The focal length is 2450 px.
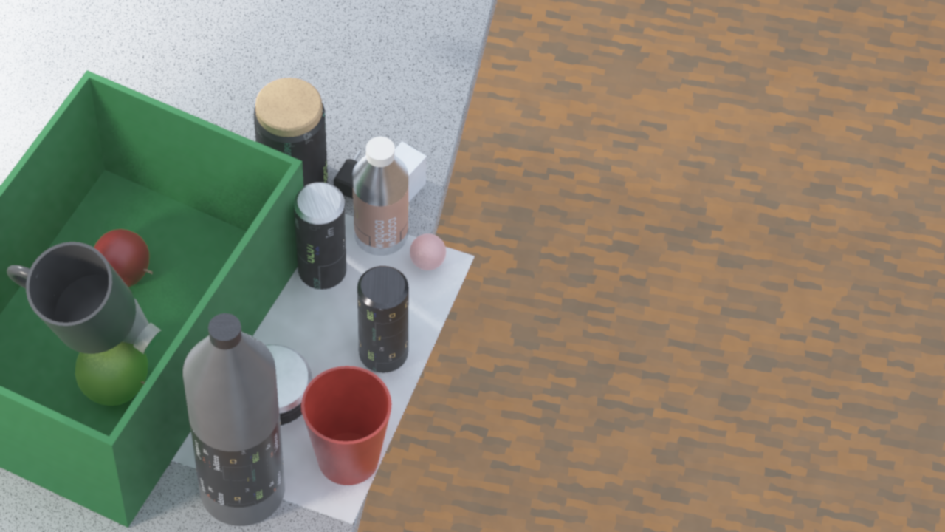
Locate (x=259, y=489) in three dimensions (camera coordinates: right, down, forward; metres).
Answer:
(-0.213, 0.223, 2.447)

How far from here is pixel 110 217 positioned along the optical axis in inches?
106.39

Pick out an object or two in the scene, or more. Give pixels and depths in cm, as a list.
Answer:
- bottle (235, 424): 232.8 cm
- jar (294, 125): 260.7 cm

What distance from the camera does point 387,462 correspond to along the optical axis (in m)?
3.539

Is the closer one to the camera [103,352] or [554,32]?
[103,352]

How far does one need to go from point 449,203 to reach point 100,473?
56.96 inches

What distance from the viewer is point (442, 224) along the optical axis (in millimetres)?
3772

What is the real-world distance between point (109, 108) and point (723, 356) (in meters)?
1.313

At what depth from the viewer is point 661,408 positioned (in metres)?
3.601

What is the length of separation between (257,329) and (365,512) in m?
0.912

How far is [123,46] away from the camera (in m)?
2.841

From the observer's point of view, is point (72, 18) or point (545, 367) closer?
point (72, 18)

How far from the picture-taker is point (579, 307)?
3.696 m

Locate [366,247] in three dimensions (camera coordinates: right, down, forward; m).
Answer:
(-0.116, -0.020, 2.682)

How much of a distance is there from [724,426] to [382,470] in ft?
1.656

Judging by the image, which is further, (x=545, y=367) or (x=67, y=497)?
(x=545, y=367)

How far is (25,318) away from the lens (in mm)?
2627

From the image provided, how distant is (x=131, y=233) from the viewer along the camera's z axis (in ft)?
8.604
